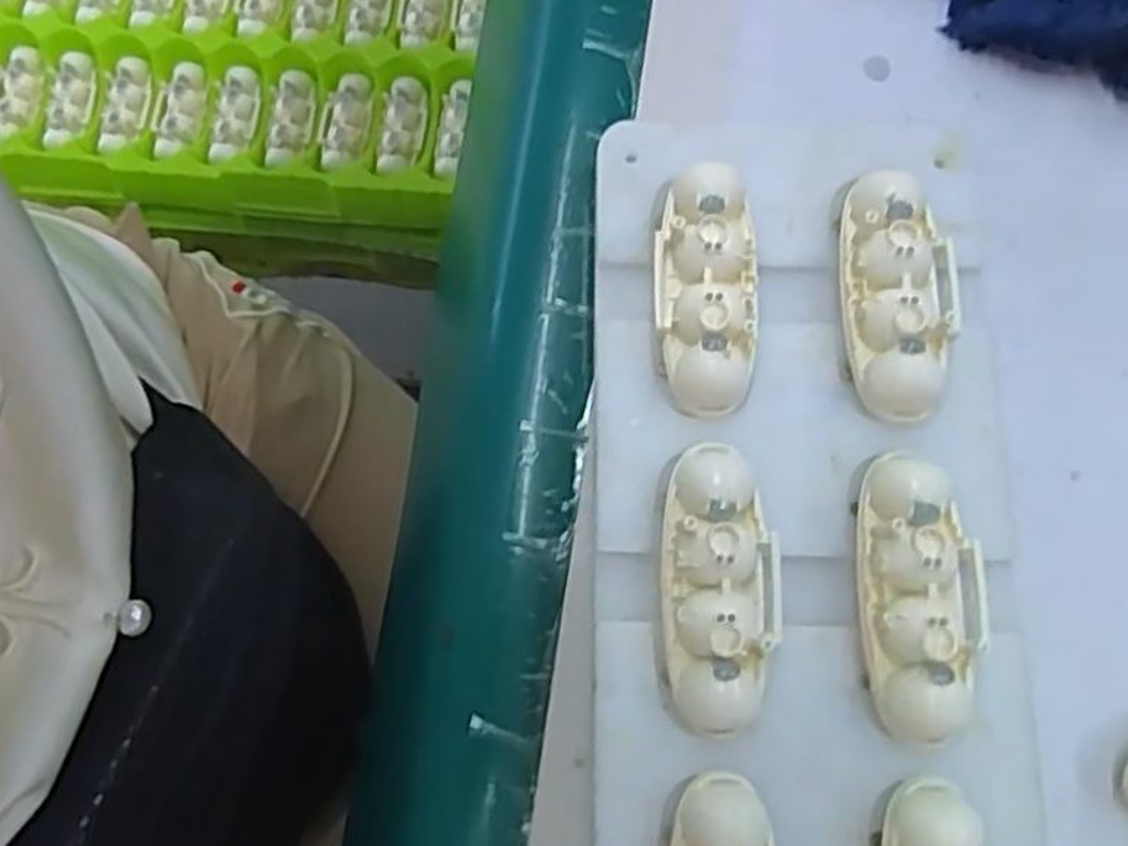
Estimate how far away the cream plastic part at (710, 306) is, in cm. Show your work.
Opposite edges: (707, 162), (706, 417)
Real size ≈ 6.3 cm
Apparent size = √((707 - 706)² + (417 - 162)²) = 255 px
Focal length ≈ 960 px
Depth = focal length · real size / apparent size = 960 · 6.3 / 255 = 23.7 cm
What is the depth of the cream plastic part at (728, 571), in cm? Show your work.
Opposite edges: (720, 444), (720, 734)
Real size ≈ 6.7 cm
Apparent size = 734 - 444 = 290 px
Depth = focal length · real size / apparent size = 960 · 6.7 / 290 = 22.2 cm
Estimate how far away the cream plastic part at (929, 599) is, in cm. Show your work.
Opposite edges: (914, 458), (931, 743)
Real size ≈ 6.5 cm
Apparent size = √((931 - 914)² + (743 - 458)²) = 286 px
Depth = focal length · real size / apparent size = 960 · 6.5 / 286 = 21.8 cm
